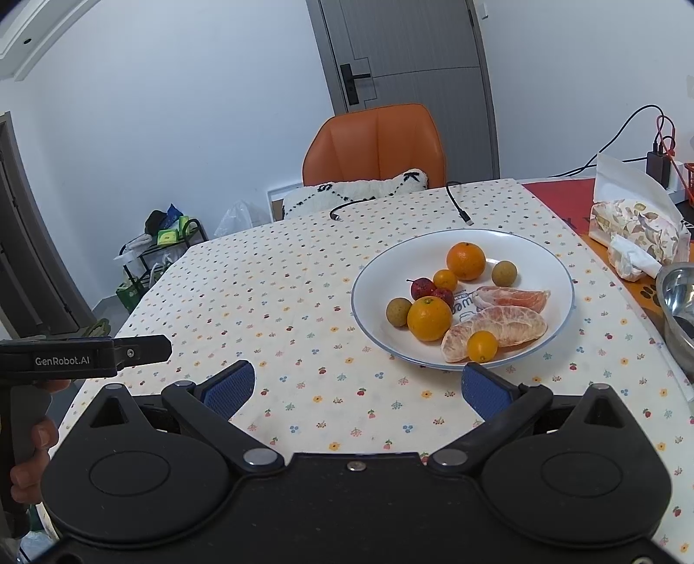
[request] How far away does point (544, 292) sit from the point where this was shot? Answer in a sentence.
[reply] The camera is 26.2 cm from point (544, 292).
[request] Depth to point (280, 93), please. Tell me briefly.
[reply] Looks like 149.5 cm.
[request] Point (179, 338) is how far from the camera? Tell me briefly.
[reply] 37.1 cm from the camera.
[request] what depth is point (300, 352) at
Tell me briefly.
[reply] 30.9 cm from the camera.
